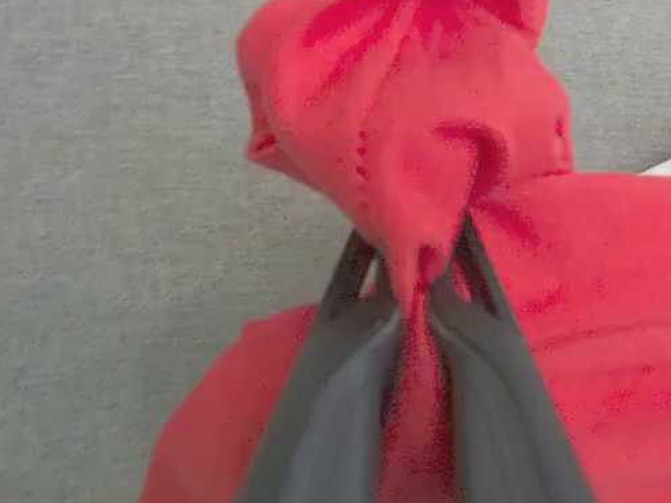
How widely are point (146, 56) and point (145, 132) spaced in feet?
0.09

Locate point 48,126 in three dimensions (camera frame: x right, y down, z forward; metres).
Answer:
(-0.086, -0.038, 0.203)

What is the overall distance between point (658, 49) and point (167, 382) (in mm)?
241

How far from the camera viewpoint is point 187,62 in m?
0.22

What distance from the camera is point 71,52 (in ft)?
0.69

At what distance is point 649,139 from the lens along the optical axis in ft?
0.84

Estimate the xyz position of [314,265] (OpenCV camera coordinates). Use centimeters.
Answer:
(-0.6, 0.4, 21.1)

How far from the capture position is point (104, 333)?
0.19 meters

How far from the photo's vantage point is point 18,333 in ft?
0.61

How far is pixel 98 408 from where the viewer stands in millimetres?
188

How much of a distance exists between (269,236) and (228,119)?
4.1 centimetres

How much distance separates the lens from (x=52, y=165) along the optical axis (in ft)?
0.66

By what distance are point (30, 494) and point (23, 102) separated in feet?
0.36

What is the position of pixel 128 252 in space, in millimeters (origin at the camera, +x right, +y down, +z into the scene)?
(-59, 0, 199)

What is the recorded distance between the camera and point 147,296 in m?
0.20

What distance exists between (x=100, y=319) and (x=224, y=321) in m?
0.03

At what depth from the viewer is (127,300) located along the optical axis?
0.20 metres
